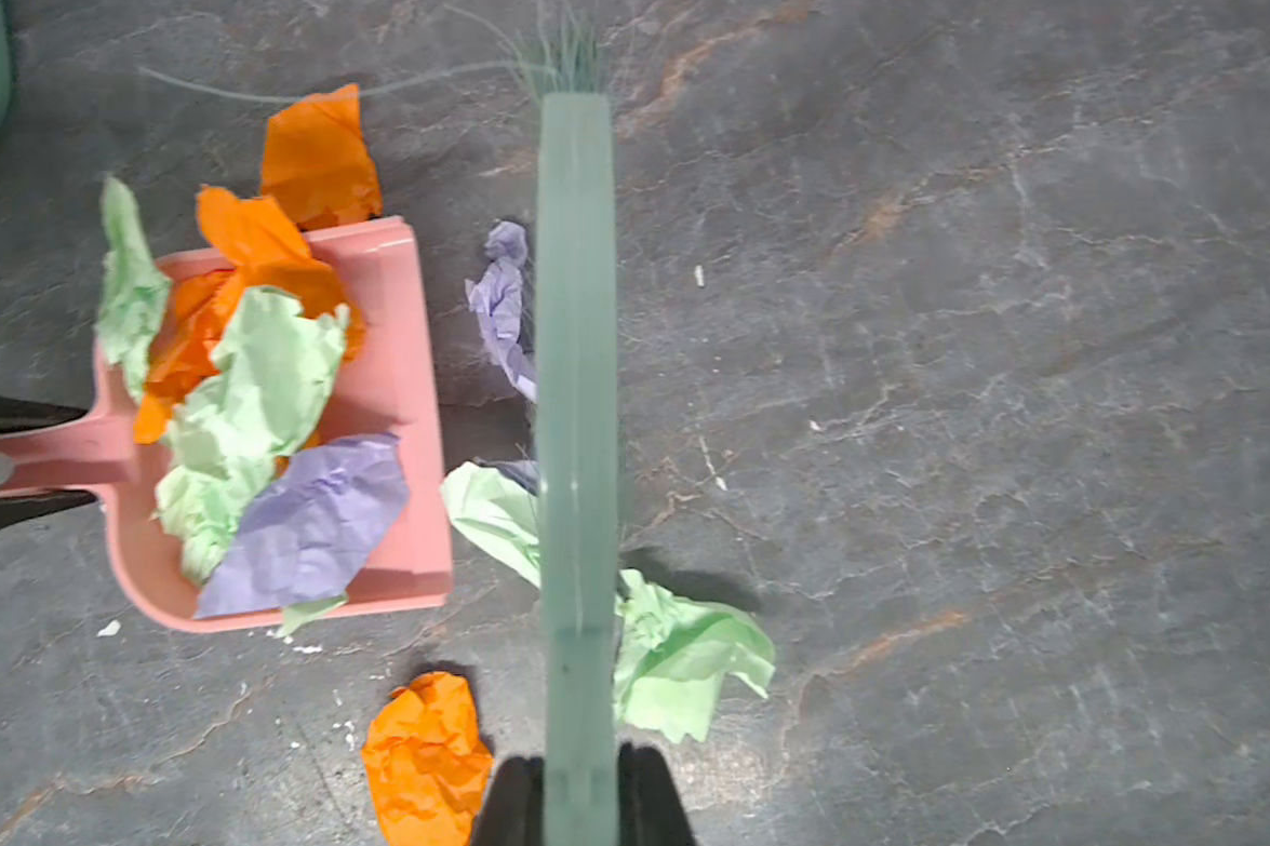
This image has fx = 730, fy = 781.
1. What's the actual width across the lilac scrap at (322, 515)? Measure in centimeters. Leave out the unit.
4.5
